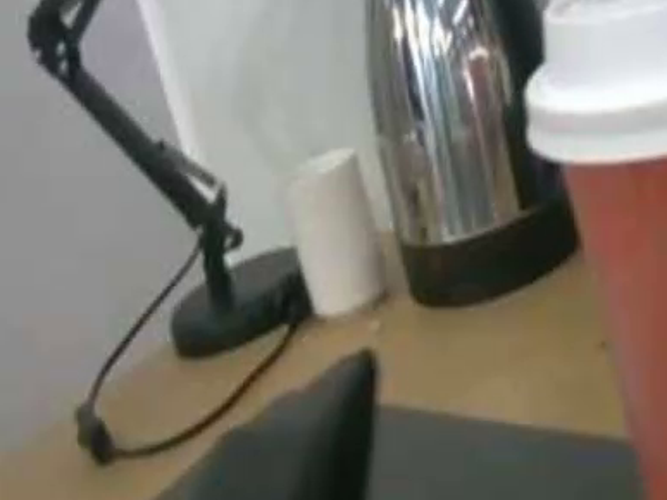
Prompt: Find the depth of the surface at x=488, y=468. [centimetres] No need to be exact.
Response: 45 centimetres or so.

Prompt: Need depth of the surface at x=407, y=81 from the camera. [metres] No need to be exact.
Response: Somewhere near 0.65 metres.

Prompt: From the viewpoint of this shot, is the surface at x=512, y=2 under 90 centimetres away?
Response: yes

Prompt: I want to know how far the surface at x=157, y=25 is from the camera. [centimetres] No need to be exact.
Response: 121 centimetres, roughly.

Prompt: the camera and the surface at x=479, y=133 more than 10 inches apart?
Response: yes

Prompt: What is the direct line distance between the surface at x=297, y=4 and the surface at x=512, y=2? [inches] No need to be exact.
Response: That's roughly 15 inches.

